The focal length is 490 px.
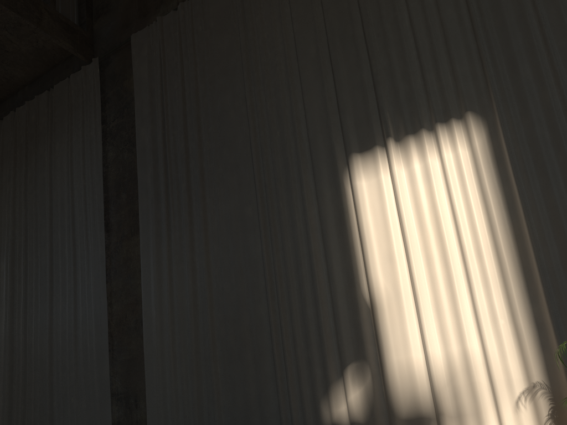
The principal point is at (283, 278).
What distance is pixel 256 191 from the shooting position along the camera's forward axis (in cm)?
758

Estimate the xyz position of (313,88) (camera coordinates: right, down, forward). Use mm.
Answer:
(459, -2894, 7407)

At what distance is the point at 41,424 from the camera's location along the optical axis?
9.37 m

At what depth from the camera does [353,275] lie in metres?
6.56

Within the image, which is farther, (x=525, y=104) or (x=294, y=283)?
(x=294, y=283)

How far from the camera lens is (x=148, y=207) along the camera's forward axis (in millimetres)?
8854

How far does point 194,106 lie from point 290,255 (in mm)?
3470

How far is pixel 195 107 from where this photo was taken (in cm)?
856

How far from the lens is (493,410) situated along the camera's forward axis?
554 centimetres

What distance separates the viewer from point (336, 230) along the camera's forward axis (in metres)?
6.85

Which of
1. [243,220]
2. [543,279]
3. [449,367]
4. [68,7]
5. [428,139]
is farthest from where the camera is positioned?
[68,7]

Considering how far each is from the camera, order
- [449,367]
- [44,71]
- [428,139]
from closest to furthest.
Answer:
[449,367] → [428,139] → [44,71]

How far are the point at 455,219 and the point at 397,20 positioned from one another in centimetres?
305

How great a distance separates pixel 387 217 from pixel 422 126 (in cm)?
127

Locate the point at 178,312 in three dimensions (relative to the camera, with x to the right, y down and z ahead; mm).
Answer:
(-1730, 572, 8023)

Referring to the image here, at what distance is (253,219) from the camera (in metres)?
7.60

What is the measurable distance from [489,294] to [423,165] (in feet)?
6.18

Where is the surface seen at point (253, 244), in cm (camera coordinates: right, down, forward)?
(-46, -52, 751)

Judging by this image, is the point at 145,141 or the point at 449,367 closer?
the point at 449,367

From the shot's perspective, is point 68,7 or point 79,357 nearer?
point 79,357

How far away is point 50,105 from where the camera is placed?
10922 millimetres

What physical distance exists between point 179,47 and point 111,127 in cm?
221

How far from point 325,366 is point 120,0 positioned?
9150 millimetres
